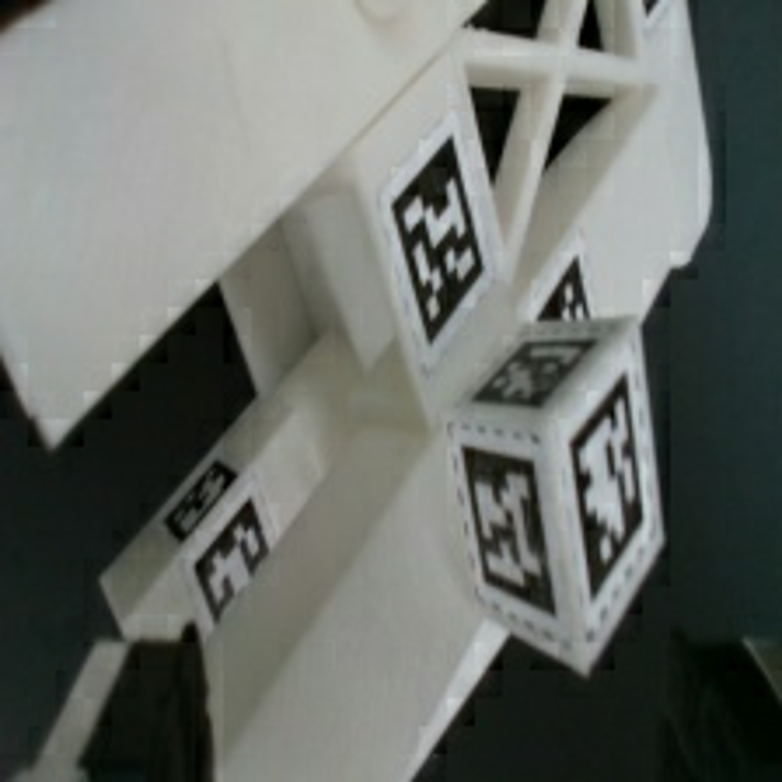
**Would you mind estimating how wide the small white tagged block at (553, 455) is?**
about 3.9 cm

